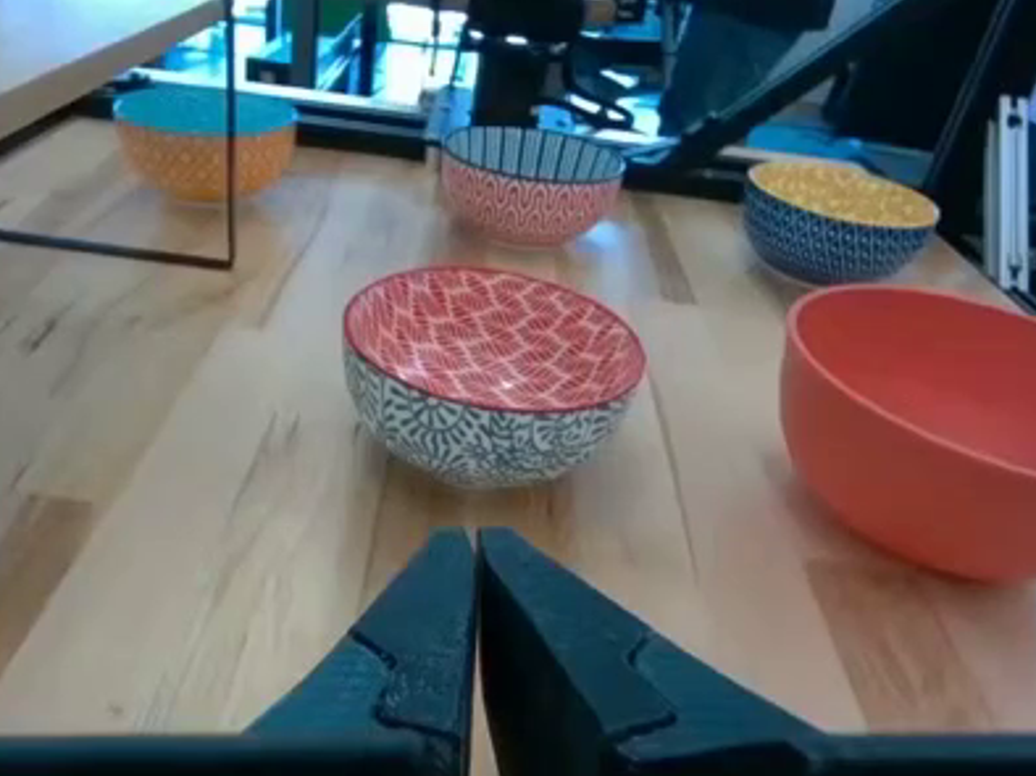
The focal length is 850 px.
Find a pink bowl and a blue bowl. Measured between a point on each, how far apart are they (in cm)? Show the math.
Pink bowl: at (506, 198), depth: about 55.7 cm
Blue bowl: at (840, 224), depth: about 53.1 cm
Difference in the image plane: about 20.8 cm
Depth difference = 55.7 - 53.1 = 2.6 cm
Straight-line distance = sqrt(difference in the image plane^2 + depth difference^2) = sqrt(20.8^2 + 2.6^2) = 21.0 cm
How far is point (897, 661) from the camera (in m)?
0.29
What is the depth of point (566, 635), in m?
0.07
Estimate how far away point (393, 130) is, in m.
0.73
